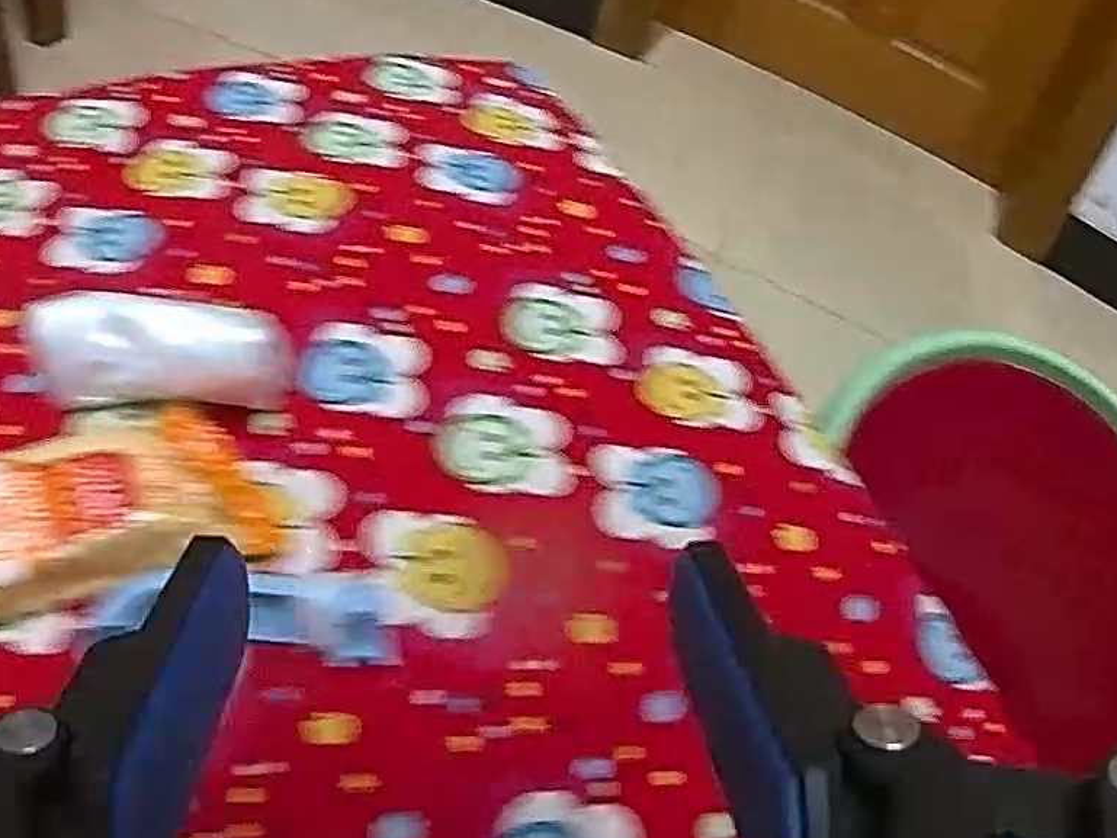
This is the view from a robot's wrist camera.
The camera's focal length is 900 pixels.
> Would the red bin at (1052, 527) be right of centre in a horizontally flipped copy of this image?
no
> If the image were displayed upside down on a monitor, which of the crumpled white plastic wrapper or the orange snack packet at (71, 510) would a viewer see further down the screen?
the crumpled white plastic wrapper
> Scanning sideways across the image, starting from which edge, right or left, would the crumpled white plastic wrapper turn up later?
right
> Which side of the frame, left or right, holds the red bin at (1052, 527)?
right
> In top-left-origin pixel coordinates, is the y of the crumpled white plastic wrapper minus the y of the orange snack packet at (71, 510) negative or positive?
negative
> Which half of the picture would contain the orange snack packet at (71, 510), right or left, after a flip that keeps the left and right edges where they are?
left
